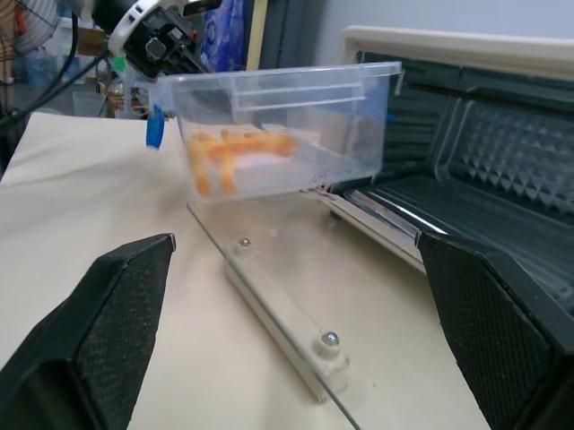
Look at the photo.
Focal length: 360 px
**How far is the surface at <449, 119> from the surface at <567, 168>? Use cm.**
14.0 centimeters

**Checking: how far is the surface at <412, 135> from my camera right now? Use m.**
0.423 meters

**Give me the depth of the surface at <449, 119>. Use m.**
0.447 meters

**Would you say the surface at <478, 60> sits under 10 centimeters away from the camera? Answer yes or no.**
no

